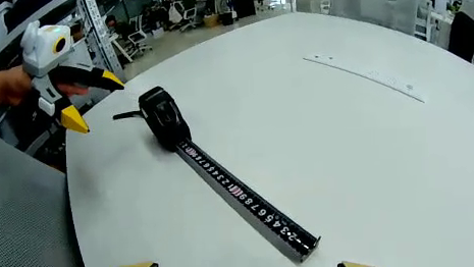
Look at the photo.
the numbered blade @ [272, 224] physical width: 28 millimeters
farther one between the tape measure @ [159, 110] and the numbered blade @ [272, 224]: the tape measure
